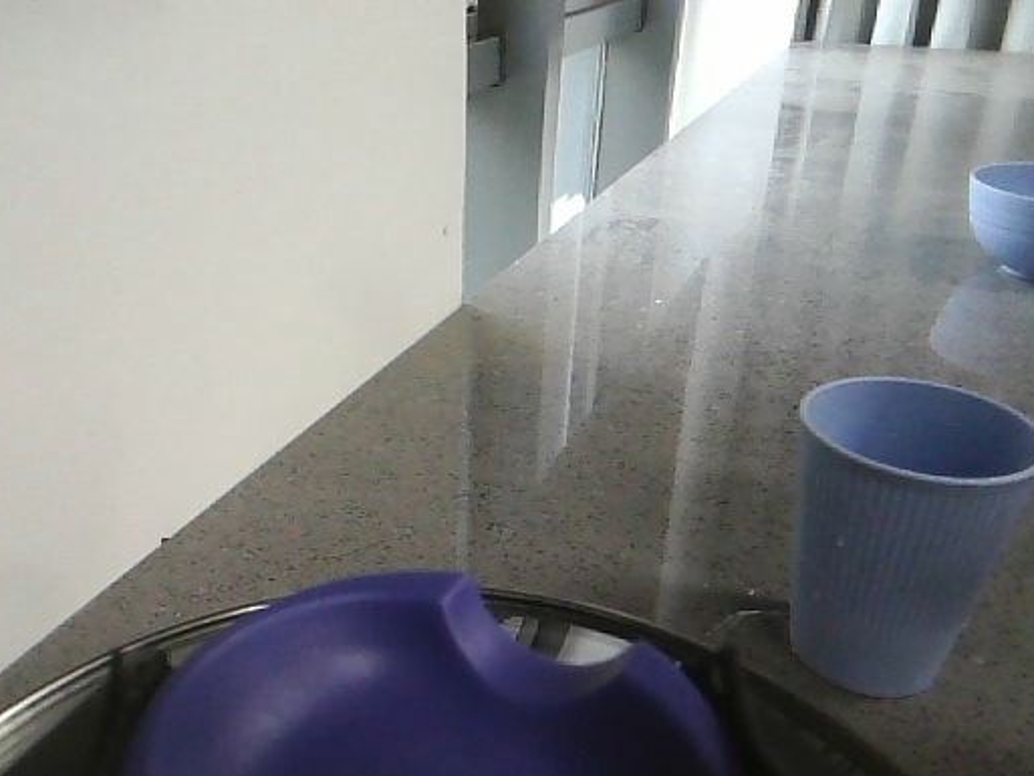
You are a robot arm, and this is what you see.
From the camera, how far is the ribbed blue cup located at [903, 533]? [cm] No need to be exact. 34 cm
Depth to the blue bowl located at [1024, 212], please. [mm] 765 mm
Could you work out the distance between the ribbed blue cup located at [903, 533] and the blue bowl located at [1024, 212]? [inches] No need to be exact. 22 in
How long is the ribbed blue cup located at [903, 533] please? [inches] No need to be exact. 5 in
